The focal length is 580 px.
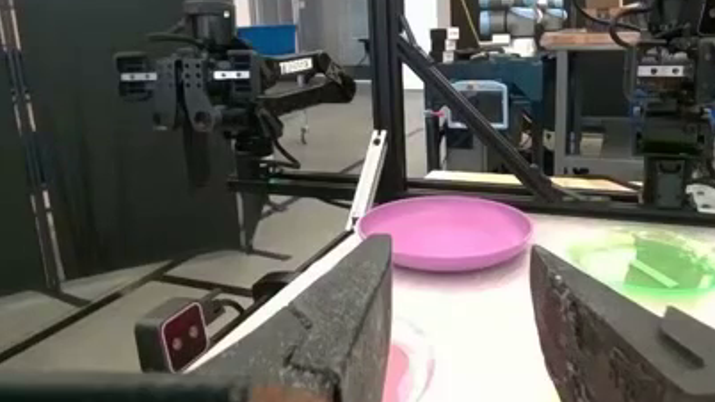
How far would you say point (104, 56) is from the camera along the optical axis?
2.484 metres

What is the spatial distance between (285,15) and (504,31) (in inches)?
119.08

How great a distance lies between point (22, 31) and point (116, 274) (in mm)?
1100

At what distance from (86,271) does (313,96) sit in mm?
2285

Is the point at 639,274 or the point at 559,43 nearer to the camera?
the point at 639,274

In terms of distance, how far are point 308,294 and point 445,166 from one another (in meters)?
2.909

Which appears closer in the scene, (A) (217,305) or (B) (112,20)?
(A) (217,305)

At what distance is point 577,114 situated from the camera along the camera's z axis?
2808mm

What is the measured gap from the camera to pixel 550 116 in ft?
9.143

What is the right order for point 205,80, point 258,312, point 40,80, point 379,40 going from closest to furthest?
1. point 258,312
2. point 205,80
3. point 379,40
4. point 40,80

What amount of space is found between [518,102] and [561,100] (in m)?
0.212

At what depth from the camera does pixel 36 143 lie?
7.966ft

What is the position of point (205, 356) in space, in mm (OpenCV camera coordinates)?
(-112, 115, 446)

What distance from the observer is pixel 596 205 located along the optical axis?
68.9cm

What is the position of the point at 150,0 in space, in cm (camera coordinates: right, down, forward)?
(-90.7, -88.2, 251.9)

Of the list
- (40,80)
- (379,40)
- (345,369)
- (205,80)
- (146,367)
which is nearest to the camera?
(345,369)

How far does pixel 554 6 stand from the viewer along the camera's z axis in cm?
311.7

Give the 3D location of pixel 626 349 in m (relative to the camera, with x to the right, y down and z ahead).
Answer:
(0.032, 0.017, 0.066)

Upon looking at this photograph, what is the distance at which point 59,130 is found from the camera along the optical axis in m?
2.465

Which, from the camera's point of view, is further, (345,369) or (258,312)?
(258,312)

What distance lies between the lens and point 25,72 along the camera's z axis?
93.03 inches

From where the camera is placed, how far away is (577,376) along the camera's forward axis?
0.270 ft

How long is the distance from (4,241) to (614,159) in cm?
273.3
